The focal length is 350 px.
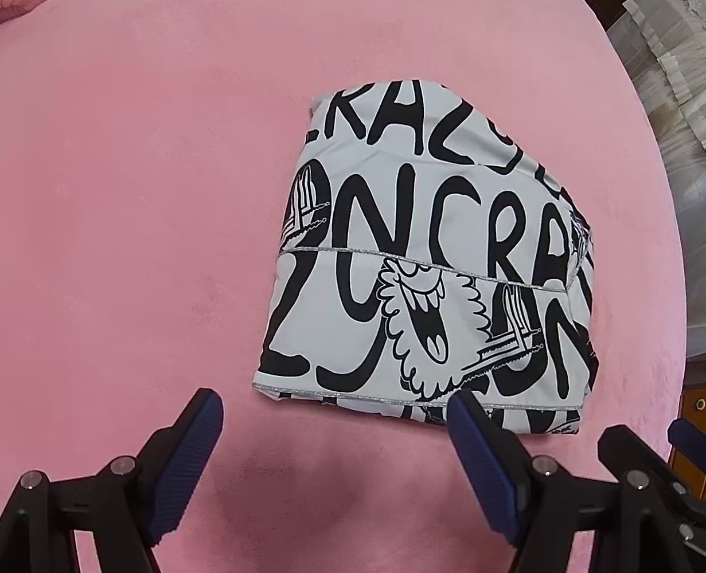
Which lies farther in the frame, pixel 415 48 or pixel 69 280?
pixel 415 48

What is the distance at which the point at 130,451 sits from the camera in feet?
0.869

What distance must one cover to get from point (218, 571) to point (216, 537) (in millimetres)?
43

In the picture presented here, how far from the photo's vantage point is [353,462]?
0.952 ft

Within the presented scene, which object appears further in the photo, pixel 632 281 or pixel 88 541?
pixel 632 281

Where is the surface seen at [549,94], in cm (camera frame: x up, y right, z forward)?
(34.3, 34.7, 48.5)

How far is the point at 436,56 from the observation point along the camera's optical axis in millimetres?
457

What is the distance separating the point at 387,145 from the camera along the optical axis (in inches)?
13.17

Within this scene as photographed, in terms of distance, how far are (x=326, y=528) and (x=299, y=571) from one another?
59 mm

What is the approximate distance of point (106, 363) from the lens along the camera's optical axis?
283 millimetres

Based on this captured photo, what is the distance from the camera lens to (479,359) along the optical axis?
0.919 feet

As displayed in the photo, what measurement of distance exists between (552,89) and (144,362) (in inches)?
29.07

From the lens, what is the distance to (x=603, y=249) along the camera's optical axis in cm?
39.9

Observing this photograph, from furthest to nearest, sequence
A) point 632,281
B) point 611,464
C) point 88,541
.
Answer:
point 632,281
point 88,541
point 611,464

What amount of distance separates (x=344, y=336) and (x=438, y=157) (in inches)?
8.10

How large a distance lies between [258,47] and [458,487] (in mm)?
610

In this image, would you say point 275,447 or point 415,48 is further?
point 415,48

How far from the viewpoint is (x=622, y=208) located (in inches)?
17.30

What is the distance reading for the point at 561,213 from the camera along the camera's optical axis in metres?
0.328

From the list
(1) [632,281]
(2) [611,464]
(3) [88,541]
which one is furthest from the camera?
(1) [632,281]

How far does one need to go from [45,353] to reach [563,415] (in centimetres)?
52.8

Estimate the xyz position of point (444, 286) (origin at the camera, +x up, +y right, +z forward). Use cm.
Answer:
(0.1, 7.8, 29.5)

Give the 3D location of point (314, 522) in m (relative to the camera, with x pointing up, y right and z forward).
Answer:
(-0.217, -0.034, 0.271)
